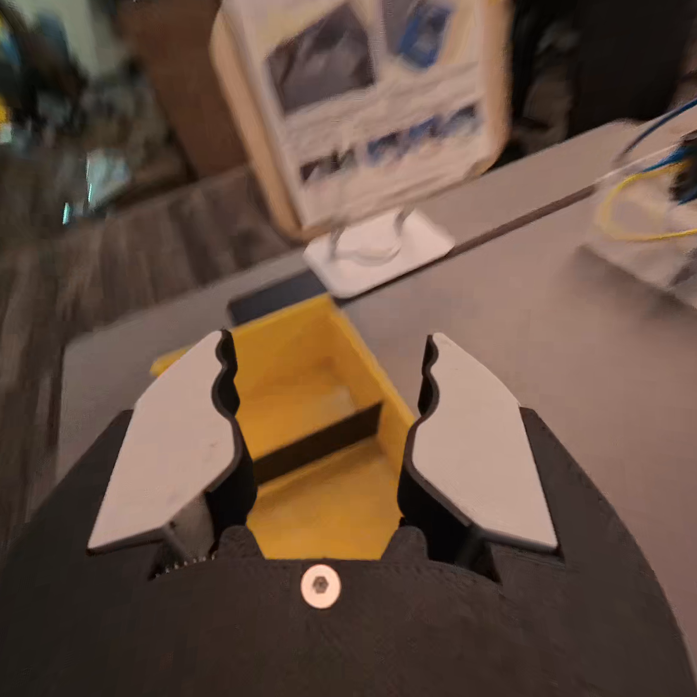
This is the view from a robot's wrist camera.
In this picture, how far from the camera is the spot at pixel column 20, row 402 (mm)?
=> 1397 millimetres.
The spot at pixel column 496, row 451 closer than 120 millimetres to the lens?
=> Yes.
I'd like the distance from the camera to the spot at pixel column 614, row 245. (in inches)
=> 19.8 inches.
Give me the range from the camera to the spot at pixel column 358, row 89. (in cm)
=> 37.7 centimetres.
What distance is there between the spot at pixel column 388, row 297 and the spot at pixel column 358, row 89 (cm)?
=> 25.9 centimetres.
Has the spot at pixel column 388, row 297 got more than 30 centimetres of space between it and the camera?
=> Yes.
